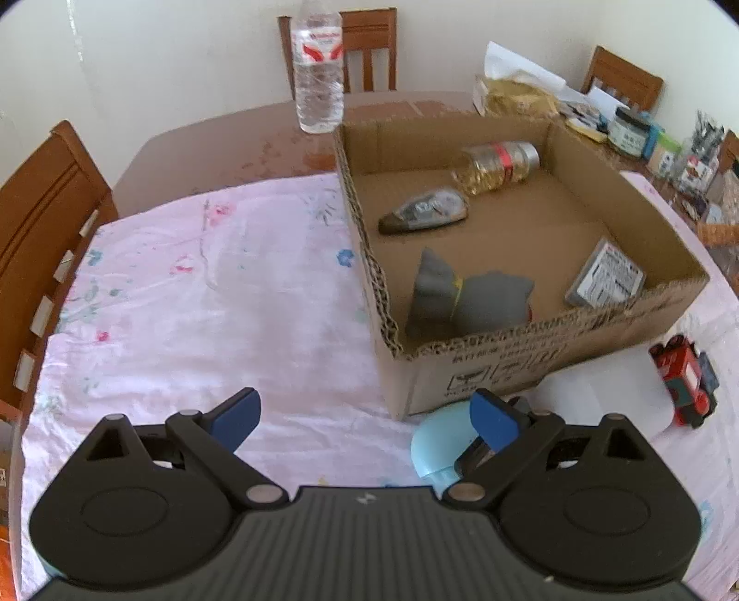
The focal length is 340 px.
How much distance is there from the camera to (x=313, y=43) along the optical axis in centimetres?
31.5

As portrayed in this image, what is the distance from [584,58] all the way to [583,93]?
20.6 cm

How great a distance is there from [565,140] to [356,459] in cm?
36.1

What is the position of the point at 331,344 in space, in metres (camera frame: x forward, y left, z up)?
(0.221, 0.022, -0.022)

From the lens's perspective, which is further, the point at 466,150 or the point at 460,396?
the point at 466,150

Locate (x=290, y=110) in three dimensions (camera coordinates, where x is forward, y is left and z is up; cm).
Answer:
(48.4, 12.2, 32.6)

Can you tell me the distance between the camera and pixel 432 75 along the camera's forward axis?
1049mm

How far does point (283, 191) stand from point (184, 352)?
18.8cm

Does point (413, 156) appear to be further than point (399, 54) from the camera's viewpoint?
No

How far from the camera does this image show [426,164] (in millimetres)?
325

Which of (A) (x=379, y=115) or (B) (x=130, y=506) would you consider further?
(A) (x=379, y=115)

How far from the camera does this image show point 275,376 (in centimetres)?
20.5

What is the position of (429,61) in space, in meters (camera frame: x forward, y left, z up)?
(0.999, -0.233, 0.908)

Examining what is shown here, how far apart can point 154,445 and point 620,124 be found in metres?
0.67

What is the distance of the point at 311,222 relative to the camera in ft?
0.96

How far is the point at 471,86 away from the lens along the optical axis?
3.609 ft

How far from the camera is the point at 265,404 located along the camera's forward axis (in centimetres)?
19.4

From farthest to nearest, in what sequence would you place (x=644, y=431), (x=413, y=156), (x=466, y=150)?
(x=413, y=156), (x=466, y=150), (x=644, y=431)

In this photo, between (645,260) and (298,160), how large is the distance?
1.247 feet

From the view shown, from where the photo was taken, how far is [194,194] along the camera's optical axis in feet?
1.13

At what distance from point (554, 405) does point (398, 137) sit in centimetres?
26.4

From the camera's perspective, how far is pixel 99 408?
0.610ft

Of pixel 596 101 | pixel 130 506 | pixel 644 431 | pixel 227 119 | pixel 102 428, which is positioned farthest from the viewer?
pixel 596 101
